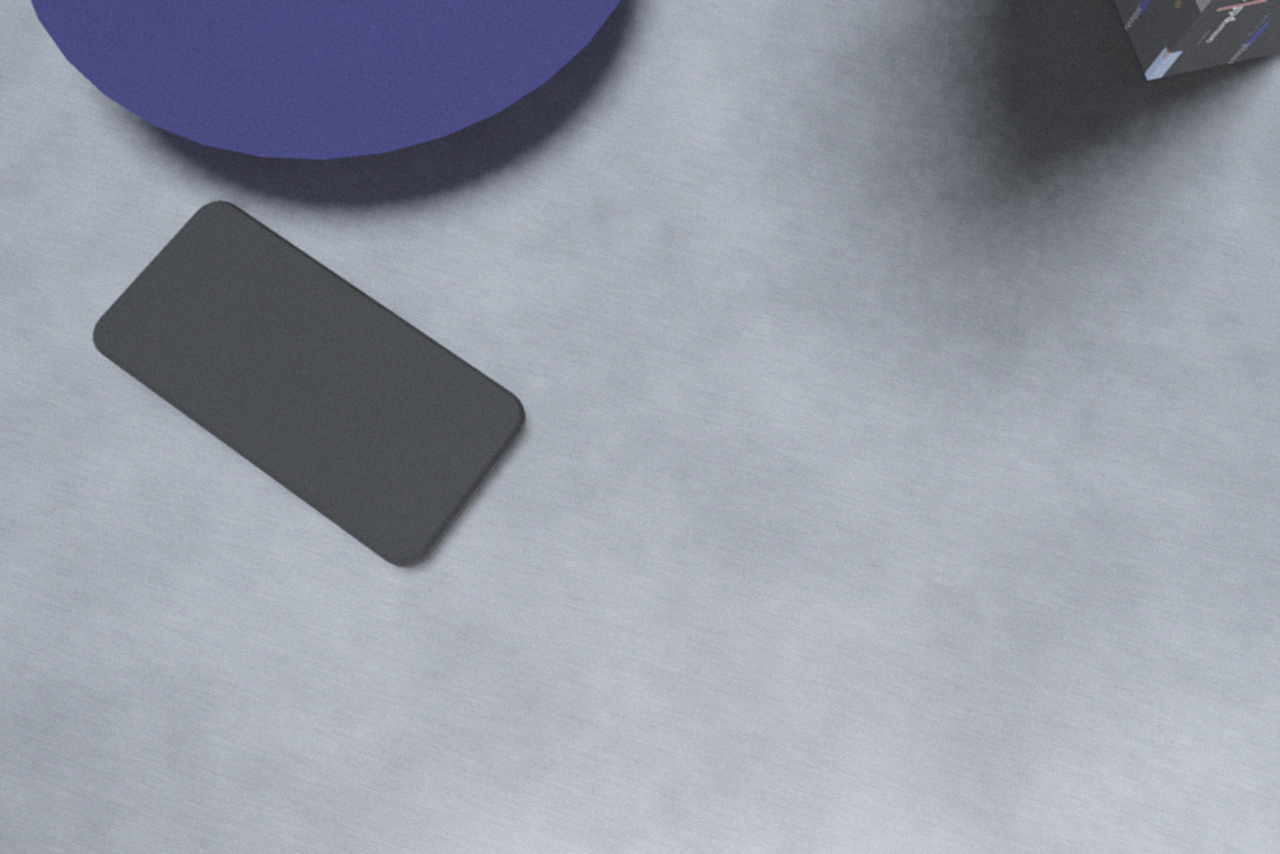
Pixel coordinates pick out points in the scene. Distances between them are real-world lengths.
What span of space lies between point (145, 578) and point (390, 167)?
17.9 centimetres

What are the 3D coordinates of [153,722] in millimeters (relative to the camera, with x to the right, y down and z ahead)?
(-164, 100, 345)

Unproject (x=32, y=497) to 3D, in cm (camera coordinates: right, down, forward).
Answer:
(-21.8, 2.5, 36.6)

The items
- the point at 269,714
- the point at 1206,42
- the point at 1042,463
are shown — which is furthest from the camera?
the point at 1206,42

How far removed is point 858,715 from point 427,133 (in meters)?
0.260

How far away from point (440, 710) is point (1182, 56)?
0.377m

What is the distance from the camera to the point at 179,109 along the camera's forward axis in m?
0.386

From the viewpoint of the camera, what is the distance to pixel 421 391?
369 mm

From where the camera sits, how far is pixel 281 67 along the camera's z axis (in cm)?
41.0

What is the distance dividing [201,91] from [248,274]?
7.8 cm

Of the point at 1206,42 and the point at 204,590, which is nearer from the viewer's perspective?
the point at 204,590

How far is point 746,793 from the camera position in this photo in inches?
13.37

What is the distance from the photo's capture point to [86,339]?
38.3 centimetres

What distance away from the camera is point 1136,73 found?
0.418 m

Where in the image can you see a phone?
[312,381]

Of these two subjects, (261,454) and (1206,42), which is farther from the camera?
(1206,42)

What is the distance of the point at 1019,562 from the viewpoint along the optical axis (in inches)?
14.24

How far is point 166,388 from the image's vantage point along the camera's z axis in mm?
369
